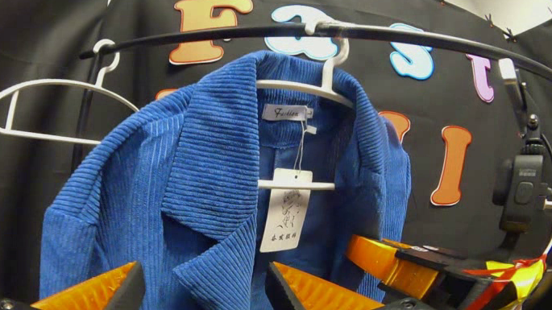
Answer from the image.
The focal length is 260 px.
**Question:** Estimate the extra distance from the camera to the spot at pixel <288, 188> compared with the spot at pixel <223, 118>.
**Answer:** by 6.0 centimetres

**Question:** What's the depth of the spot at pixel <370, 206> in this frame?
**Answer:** About 22.8 centimetres from the camera.

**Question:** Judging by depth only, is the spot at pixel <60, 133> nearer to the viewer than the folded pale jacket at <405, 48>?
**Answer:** There isn't a folded pale jacket in this view.

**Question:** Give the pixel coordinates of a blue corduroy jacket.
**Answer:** <186, 185>

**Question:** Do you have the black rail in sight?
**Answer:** Yes

